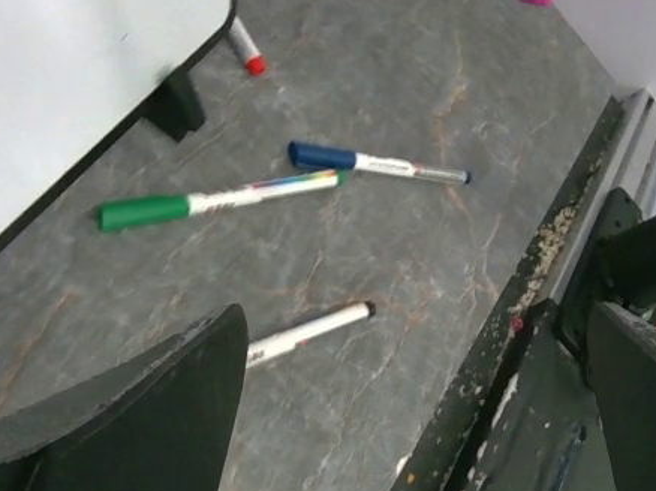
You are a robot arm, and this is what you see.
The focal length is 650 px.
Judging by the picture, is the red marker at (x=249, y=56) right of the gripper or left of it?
left
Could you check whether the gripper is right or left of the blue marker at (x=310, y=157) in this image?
right
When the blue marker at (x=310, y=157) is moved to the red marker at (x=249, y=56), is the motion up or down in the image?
up
